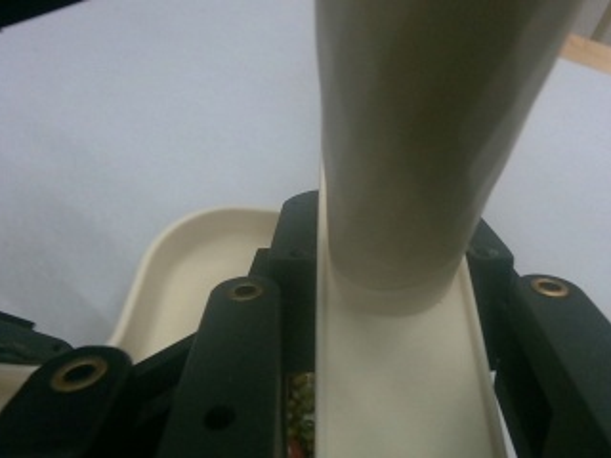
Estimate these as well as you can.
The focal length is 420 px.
Along the camera's optical axis, how much farther is the surface at column 123, row 212 than the surface at column 394, row 428? (Unit: cm) No need to be exact. Write numbers in words.
=> fourteen centimetres
Please compare the surface at column 577, row 73 and the surface at column 365, row 407 and say which is nearer to the camera.
=> the surface at column 365, row 407
how far is the surface at column 365, row 407 from the surface at column 109, row 195 in real life
(Unit: cm) No need to be exact. Write numbers in words.
=> nineteen centimetres
Does the surface at column 501, row 273 sit beyond the 3 centimetres mark from the camera? Reply YES or NO.
=> YES
Which lies at the greater depth: the surface at column 212, row 325 or the surface at column 109, row 195?
=> the surface at column 109, row 195
Estimate the distance that separates the surface at column 212, row 325 and the surface at column 394, row 428. (Unit: cm) No need to be exact. Write numbers in words.
=> three centimetres
